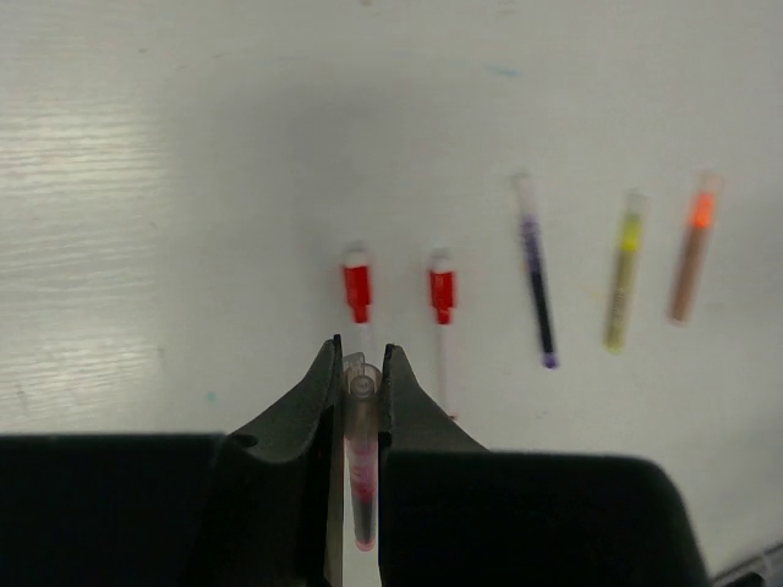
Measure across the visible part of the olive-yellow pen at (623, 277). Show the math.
True size ~ 12.1 cm
Edges: (612, 351), (637, 193)
Apparent size = sqrt((637 - 612)**2 + (351 - 193)**2) = 160 px
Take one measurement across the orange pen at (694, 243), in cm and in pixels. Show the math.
True size ~ 11.8 cm
Edges: (675, 320), (713, 173)
Apparent size = sqrt((713 - 675)**2 + (320 - 173)**2) = 152 px
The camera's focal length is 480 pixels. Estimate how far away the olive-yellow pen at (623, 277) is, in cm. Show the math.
Depth = focal length * true size / apparent size = 480 * 12.1 / 160 = 36.3 cm
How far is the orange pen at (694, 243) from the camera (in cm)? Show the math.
Depth = focal length * true size / apparent size = 480 * 11.8 / 152 = 37.3 cm
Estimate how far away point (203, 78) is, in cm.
21.9
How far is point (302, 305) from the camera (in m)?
0.268
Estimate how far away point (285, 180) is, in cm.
24.5
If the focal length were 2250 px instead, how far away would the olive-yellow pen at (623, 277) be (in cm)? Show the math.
Depth = focal length * true size / apparent size = 2250 * 12.1 / 160 = 170.2 cm
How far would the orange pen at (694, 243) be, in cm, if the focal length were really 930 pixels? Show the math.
Depth = focal length * true size / apparent size = 930 * 11.8 / 152 = 72.2 cm
